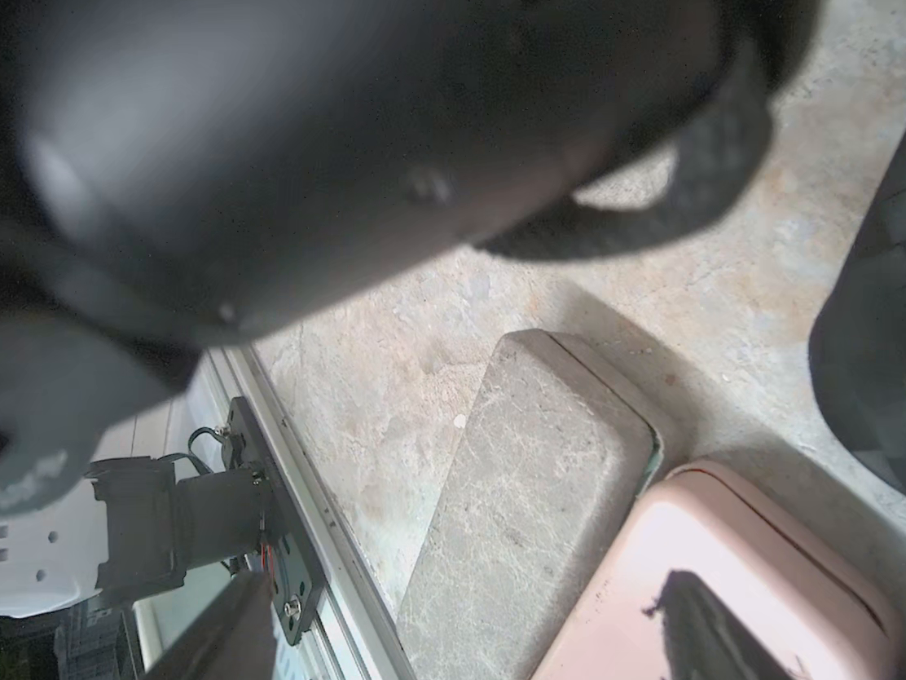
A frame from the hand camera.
The lateral shift required before the jaws line up with the pink case @ 705,525 is 0.07 m to the right.
The remaining forward travel before the fingers are even with the pink case @ 705,525 is 0.04 m.
